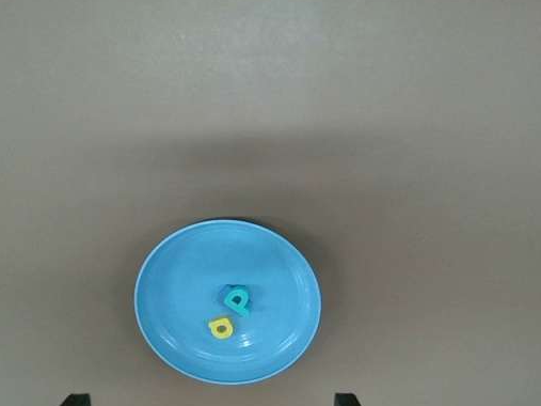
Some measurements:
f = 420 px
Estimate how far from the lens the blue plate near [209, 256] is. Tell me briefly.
Its depth is about 43.8cm.
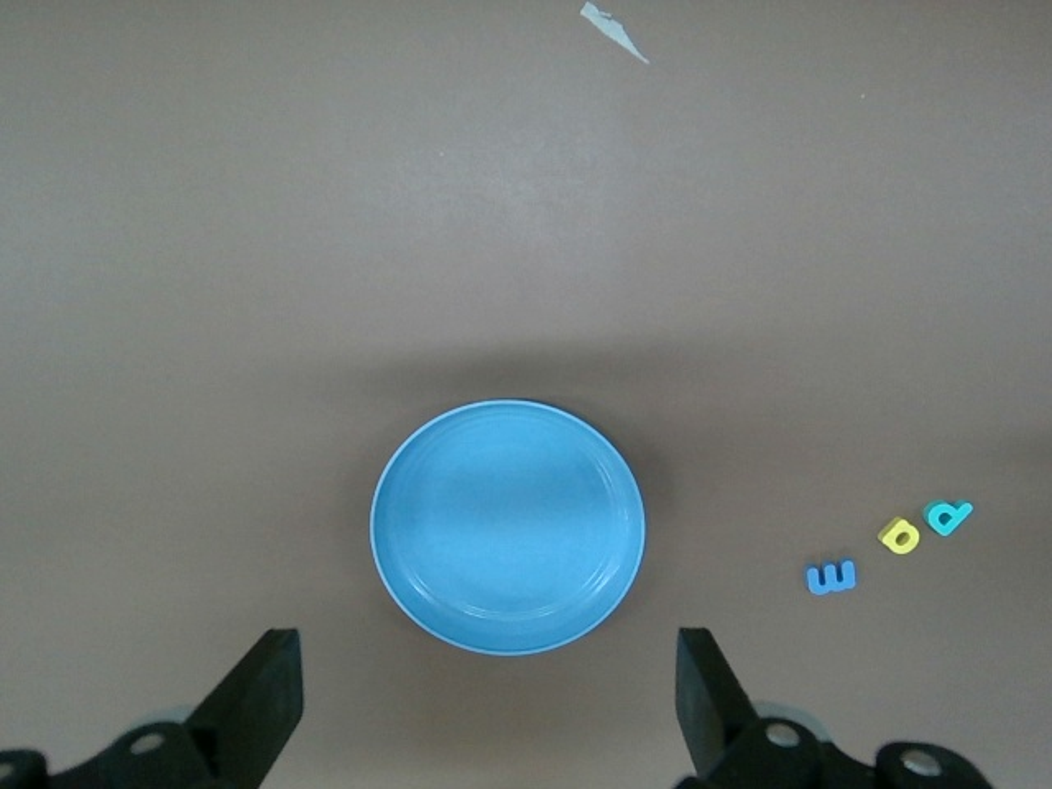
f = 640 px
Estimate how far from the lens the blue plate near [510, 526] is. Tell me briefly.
Its depth is about 47.6cm.
